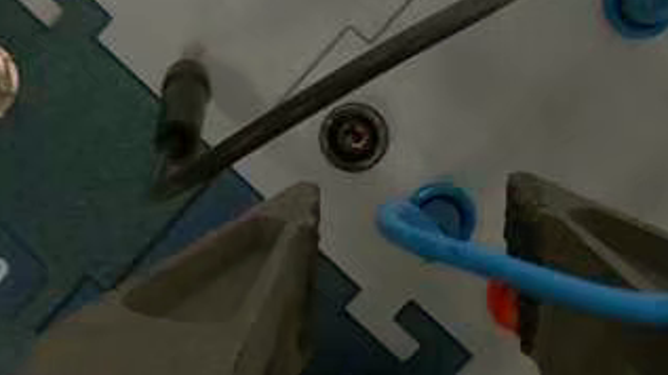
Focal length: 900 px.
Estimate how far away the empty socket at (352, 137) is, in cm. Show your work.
Physical size ≈ 1.3 cm
Edge pixels: (321, 137), (388, 137)
Size in pixels = 388 - 321 = 67 px
Distance = focal length * physical size / size in pixels = 900 * 1.3 / 67 = 17.5 cm
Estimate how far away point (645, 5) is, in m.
0.17
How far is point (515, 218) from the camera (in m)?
0.13
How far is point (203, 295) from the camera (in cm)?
9.2
